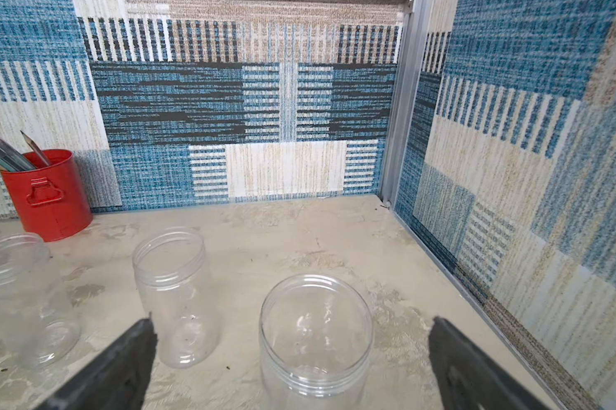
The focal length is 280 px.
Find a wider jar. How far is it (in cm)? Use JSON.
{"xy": [168, 259], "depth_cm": 25.6}
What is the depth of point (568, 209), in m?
0.29
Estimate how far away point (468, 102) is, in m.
0.41
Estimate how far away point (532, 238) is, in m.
0.33
